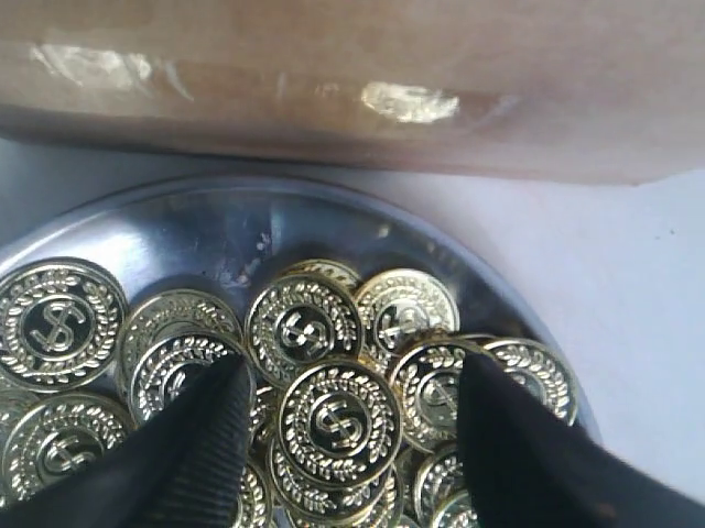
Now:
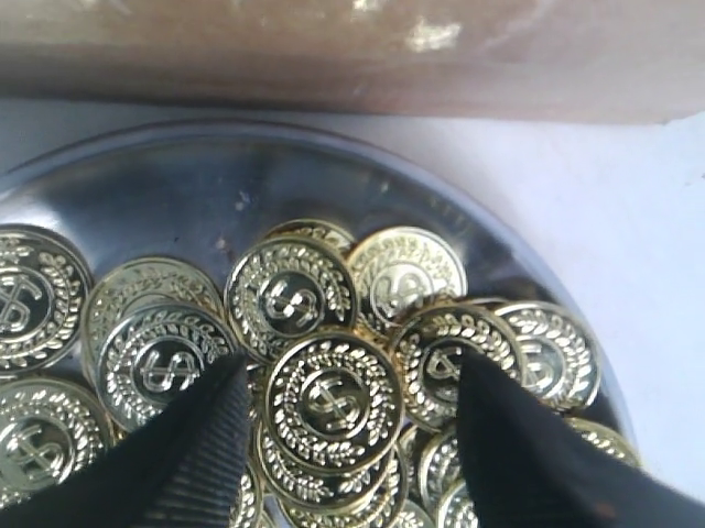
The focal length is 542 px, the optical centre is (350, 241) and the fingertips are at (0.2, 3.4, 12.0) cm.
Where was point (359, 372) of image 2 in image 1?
[363, 396]
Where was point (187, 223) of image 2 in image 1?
[214, 260]
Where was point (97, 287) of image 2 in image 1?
[133, 314]
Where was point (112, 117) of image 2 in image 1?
[156, 167]
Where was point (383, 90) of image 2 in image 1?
[389, 154]
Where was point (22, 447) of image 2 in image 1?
[61, 455]
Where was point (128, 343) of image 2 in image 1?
[158, 365]
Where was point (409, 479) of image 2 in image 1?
[405, 495]
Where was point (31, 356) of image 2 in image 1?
[72, 374]
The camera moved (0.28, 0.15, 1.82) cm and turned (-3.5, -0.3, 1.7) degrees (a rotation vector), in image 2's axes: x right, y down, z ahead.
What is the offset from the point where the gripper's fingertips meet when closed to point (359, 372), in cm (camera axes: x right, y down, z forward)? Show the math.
Same point in image 1: (363, 396)
Lens distortion: small, but the shift is too small to rely on once the turn is undone
Depth ≈ 12.6 cm
Right of the camera = (x - centre x) · depth / focal length = (359 - 350) · 12.6 / 542 = 0.2 cm
Down from the camera = (y - centre y) · depth / focal length = (372 - 241) · 12.6 / 542 = 3.0 cm
From the fingertips = (right, down, depth) - fingertips = (0.2, 3.0, 12.6) - (0.2, 3.4, 12.0) = (0.0, -0.4, 0.6) cm
Between the fingers? maybe
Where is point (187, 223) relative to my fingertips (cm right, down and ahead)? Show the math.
Same point in image 1: (214, 260)
Lens distortion: small
Corrected for the turn = (214, 260) rotated by (3.5, 0.3, -1.7) degrees = (217, 231)
Disparity in x = 217 - 187 = 30 px
Pixels from centre = 217 - 350 = -133 px
Depth = (focal length · move right - pixels from centre · move ahead) / disparity = (542 · 0.28 - (-133) · 1.82) / 30 = (151.76 - (-242.06)) / 30 = 393.82 / 30 = 13.1 cm
Right of the camera = (x - centre x) · depth / focal length = (187 - 350) · 13.1 / 542 = -3.9 cm
Down from the camera = (y - centre y) · depth / focal length = (223 - 241) · 13.1 / 542 = -0.4 cm
From the fingertips = (right, down, depth) - fingertips = (-3.9, -0.4, 13.1) - (0.2, 3.4, 12.0) = (-4.1, -3.8, 1.1) cm
Between the fingers? no
